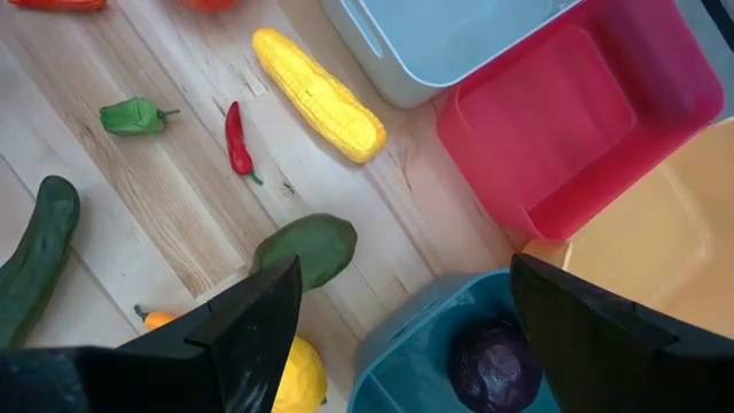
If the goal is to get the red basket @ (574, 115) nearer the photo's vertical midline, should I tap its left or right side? right
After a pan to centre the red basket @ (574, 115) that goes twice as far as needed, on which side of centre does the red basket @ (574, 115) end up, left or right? left
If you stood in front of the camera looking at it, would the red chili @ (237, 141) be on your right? yes
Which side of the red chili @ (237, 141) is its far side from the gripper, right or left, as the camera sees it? left
